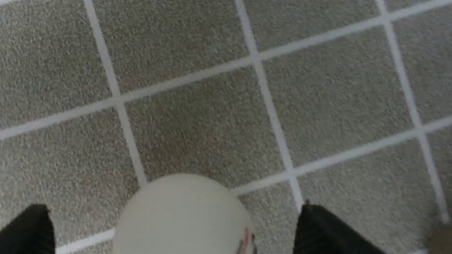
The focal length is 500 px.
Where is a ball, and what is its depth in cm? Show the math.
Pixel: (183, 251)
Endpoints: (114, 241), (254, 241)
Span in pixels = 254 - 114 = 140 px
Physical span ≈ 3.7 cm
Depth = focal length * physical span / span in pixels = 500 * 3.7 / 140 = 13.2 cm
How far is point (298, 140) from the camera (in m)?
0.163
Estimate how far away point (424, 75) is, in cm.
16.7
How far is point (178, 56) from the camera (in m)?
0.160
